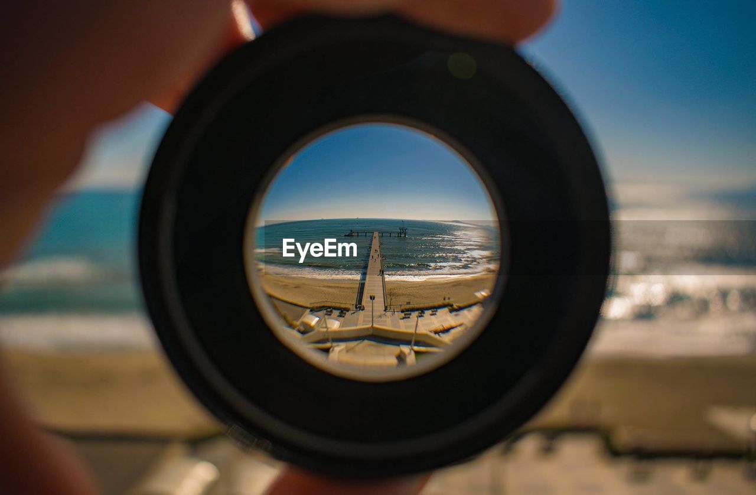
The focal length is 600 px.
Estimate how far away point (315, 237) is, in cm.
9.8
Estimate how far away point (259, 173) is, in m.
0.089
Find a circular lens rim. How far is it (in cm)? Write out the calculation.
Location: (297, 437)
Edges: (154, 162), (570, 365)
Span in the image = sqrt((570 - 154)^2 + (365 - 162)^2) = 463 px
Physical span: about 6.1 cm
Distance from the camera = focal length * physical span / span in the image = 600 * 6.1 / 463 = 7.9 cm
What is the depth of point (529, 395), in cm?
7.9
